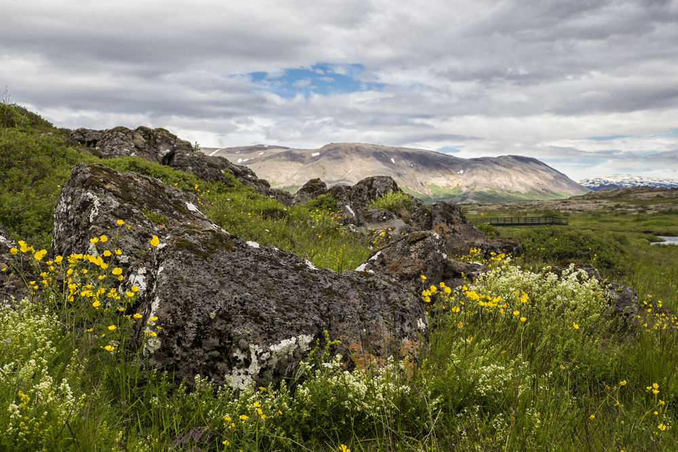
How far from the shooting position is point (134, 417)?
2520mm

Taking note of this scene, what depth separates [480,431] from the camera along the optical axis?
2254mm

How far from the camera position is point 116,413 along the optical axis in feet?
8.04

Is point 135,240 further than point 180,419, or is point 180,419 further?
point 135,240

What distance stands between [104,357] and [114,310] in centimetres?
41

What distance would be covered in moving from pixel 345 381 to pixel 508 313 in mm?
2656

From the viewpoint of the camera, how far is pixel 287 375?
2.96m

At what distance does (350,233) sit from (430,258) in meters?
6.36

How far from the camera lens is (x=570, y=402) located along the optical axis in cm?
316

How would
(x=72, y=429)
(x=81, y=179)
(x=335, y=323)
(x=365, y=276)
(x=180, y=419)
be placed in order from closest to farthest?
(x=72, y=429) < (x=180, y=419) < (x=335, y=323) < (x=365, y=276) < (x=81, y=179)

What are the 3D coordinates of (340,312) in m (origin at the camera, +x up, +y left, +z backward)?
(-0.87, -0.02, -3.54)

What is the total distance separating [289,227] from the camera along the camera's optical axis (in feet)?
34.2

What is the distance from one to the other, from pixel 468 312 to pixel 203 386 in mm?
2905

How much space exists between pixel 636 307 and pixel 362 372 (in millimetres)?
6170

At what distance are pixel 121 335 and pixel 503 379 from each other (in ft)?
10.6

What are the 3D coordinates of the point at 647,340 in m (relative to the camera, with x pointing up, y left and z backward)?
(-1.51, -4.06, -4.65)

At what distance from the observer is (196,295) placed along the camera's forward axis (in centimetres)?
303

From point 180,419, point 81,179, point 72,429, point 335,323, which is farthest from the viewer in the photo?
point 81,179

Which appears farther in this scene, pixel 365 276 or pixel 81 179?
pixel 81 179

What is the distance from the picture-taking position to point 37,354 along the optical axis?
2.57 m

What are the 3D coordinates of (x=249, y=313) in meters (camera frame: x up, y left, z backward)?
(-0.77, 0.79, -3.10)

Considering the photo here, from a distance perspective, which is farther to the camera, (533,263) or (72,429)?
(533,263)

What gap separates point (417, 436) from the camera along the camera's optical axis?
2.55 meters
